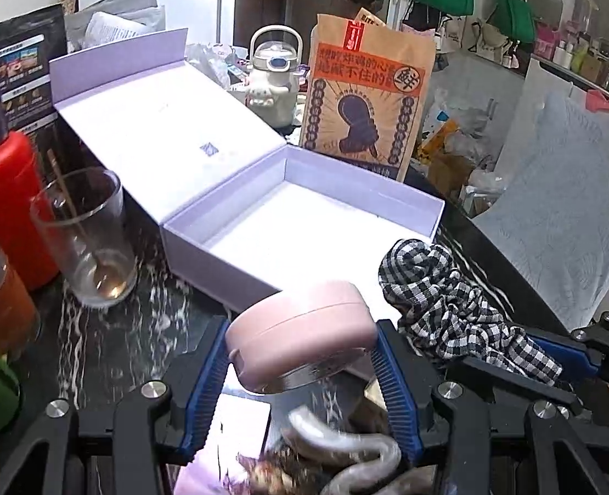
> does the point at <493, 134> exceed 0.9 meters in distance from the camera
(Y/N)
Y
